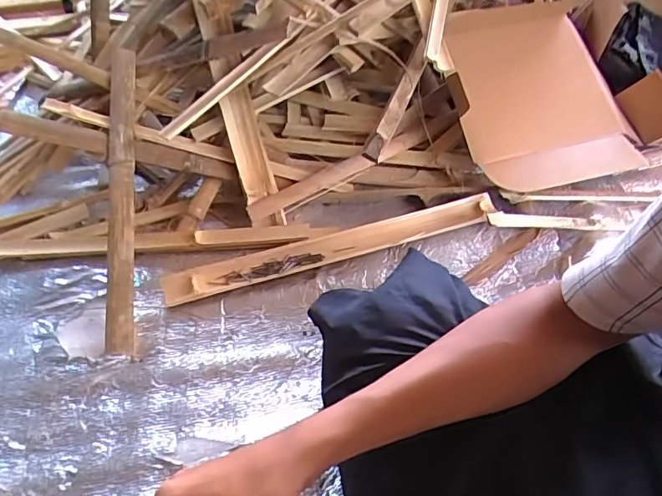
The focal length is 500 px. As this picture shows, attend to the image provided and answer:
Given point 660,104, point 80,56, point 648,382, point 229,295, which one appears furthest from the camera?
point 80,56

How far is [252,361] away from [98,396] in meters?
0.201

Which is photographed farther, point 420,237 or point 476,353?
point 420,237

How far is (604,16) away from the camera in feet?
2.846

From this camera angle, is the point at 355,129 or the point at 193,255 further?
the point at 355,129

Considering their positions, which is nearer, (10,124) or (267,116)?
(10,124)

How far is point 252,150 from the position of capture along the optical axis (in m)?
0.809

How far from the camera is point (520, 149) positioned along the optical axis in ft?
2.584

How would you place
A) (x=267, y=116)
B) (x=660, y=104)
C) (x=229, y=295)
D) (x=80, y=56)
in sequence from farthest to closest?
(x=80, y=56) > (x=267, y=116) > (x=660, y=104) > (x=229, y=295)

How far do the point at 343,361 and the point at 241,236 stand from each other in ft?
1.156

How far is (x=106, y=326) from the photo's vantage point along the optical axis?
2.241ft

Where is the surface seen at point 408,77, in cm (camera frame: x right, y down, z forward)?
(12.5, -27.7, 80.3)

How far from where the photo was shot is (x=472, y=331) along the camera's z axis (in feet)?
1.408

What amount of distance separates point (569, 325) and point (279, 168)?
1.830 feet

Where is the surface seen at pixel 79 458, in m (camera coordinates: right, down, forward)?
(-0.295, 0.248, 0.583)

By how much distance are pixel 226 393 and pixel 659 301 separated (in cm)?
47.9

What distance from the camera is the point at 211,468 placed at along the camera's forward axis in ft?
1.160

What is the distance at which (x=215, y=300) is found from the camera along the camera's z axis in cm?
71.5

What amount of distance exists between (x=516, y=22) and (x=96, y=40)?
772mm

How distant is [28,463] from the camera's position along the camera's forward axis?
0.584 metres

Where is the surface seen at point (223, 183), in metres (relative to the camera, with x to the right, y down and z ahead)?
(-0.180, -0.108, 0.829)

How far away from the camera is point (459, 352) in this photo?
0.412m

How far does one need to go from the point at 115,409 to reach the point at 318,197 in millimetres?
434
